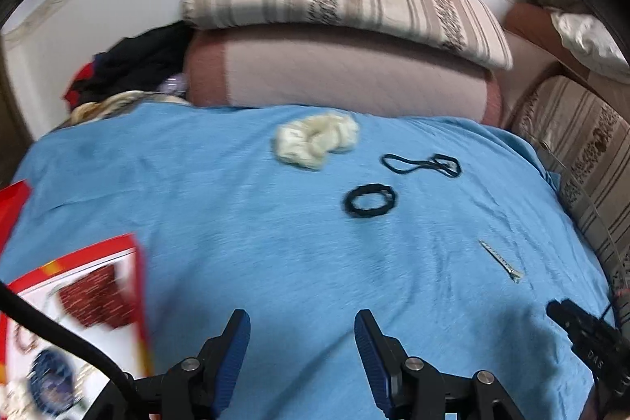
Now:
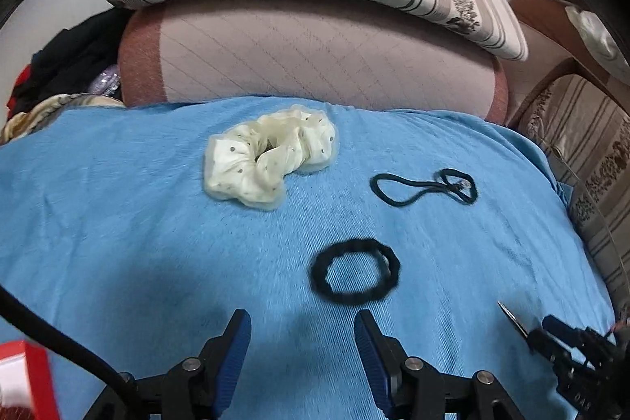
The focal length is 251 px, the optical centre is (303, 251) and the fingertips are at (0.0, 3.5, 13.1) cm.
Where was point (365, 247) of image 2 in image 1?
[376, 189]
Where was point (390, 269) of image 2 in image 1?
[392, 198]
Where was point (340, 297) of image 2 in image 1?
[361, 211]
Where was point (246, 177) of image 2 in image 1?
[303, 150]
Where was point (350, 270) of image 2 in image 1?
[367, 200]
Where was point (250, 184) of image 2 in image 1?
[306, 154]
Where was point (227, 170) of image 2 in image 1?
[292, 145]
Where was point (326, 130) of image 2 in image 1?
[352, 126]
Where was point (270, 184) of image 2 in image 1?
[320, 153]
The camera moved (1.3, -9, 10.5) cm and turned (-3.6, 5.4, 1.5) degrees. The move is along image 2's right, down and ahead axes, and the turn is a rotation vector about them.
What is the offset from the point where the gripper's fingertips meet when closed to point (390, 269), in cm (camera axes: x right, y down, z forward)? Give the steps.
Match in image 1: (392, 198)
Lens distortion: small
With the camera's turn undone = (392, 198) rotated by (3.6, -5.4, -1.5) degrees = (366, 181)
Shift in y = 181 − 269 = -88 px
Pixels from centre = 181 − 251 = -70 px
Depth = (focal length × move down − pixels from centre × move ahead) ÷ shift = (251 × (-9) − (-70) × 10.5) ÷ (-88) = (-2259 − (-735)) ÷ (-88) = -1524 ÷ (-88) = 17.3 cm
Right of the camera ≈ 6.3 cm
Down from the camera ≈ 1.3 cm
From the fingertips = (right, down, depth) − fingertips = (6.3, 1.3, 17.3) − (0.0, 3.5, 13.1) = (6.3, -2.2, 4.2) cm
Is that point where the fingertips would close? no
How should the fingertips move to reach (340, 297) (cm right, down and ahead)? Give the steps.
Match in image 1: (361, 211)
Lens distortion: small
With the camera's turn undone = (361, 211) rotated by (3.6, -5.4, -1.5) degrees = (336, 194)
Shift in y = 194 − 297 = -103 px
Pixels from centre = 194 − 251 = -57 px
Depth = (focal length × move down − pixels from centre × move ahead) ÷ shift = (251 × (-9) − (-57) × 10.5) ÷ (-103) = (-2259 − (-598.5)) ÷ (-103) = -1660.5 ÷ (-103) = 16.1 cm
Right of the camera = (x − centre x) × depth ÷ focal length = (340 − 303) × 16.1 ÷ 251 = 2.4 cm
Down from the camera = (y − centre y) × depth ÷ focal length = (297 − 251) × 16.1 ÷ 251 = 3.0 cm
From the fingertips = (right, down, depth) − fingertips = (2.4, 3.0, 16.1) − (0.0, 3.5, 13.1) = (2.4, -0.5, 3.0) cm
Is that point where the fingertips would close? no
